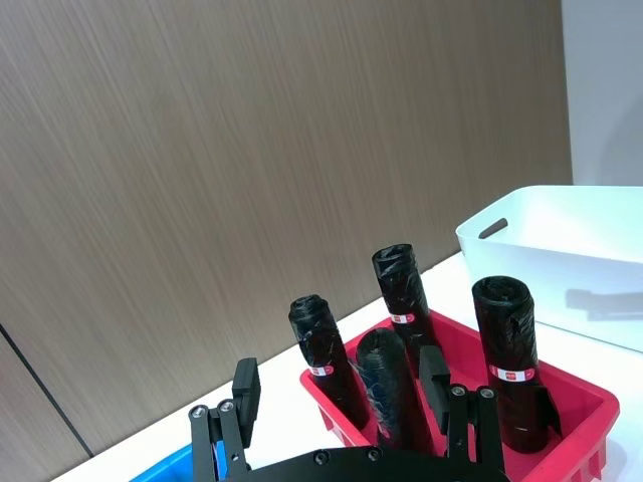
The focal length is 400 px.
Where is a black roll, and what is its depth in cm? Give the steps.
Position in the image: (503, 300)
Edges: (487, 369), (536, 359)
Size in the image = sqrt((536 - 487)**2 + (369 - 359)**2) = 50 px
Real size ~ 4.0 cm
Depth = focal length * real size / size in the image = 400 * 4.0 / 50 = 32.0 cm
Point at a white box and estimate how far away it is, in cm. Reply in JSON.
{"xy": [570, 240], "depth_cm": 61.2}
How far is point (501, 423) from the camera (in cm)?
35.4
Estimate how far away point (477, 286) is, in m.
0.329
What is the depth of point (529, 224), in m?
0.640
